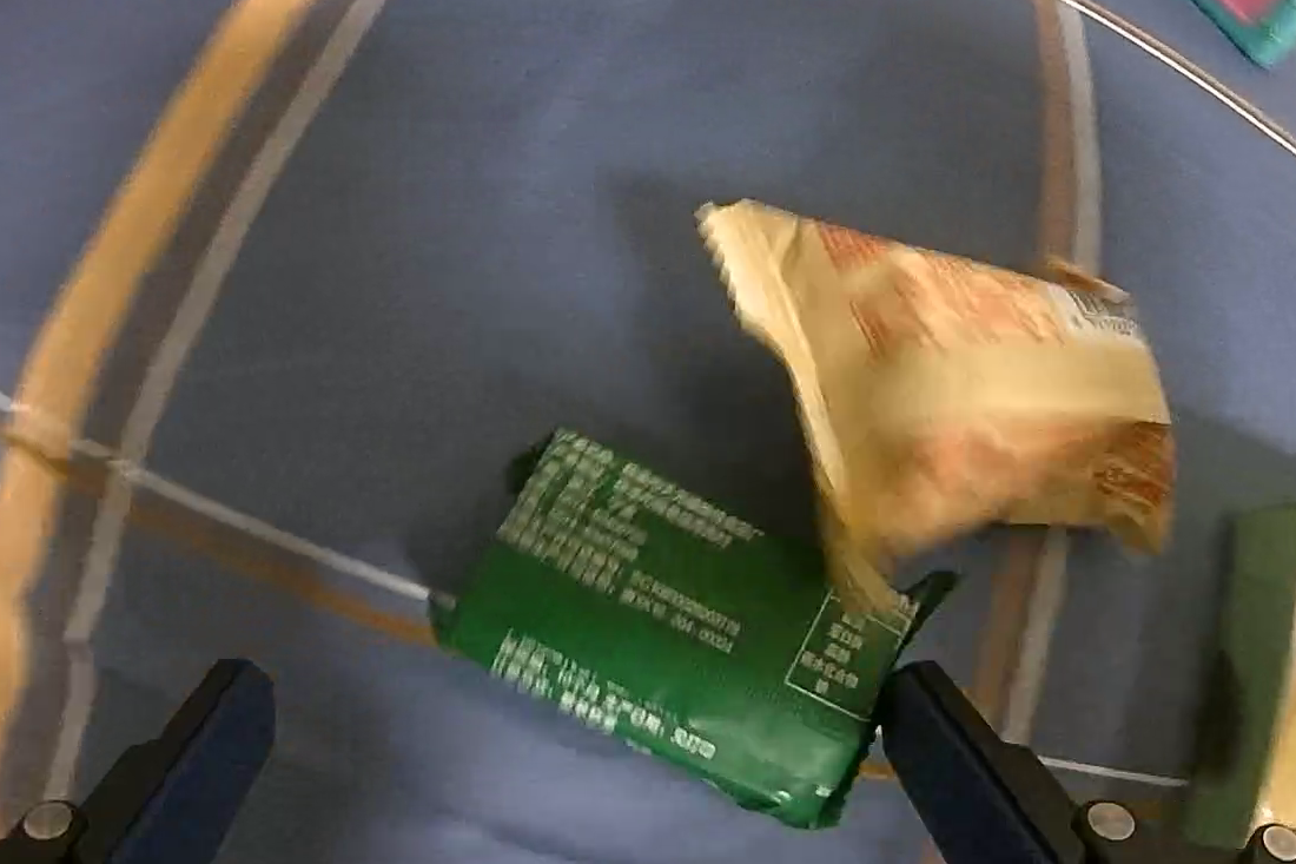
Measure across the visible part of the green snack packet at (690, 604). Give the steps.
True size ≈ 3.9 cm
Opposite edges: (624, 741), (734, 517)
Size in the image = √((734 - 624)² + (741 - 517)²) = 250 px
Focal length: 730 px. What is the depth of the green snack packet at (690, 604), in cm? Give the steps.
Depth = focal length · true size / size in the image = 730 · 3.9 / 250 = 11.4 cm
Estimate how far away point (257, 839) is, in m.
0.12
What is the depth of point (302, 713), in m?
0.13
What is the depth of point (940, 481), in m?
0.10
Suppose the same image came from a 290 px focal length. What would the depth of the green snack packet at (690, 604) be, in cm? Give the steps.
Depth = focal length · true size / size in the image = 290 · 3.9 / 250 = 4.5 cm
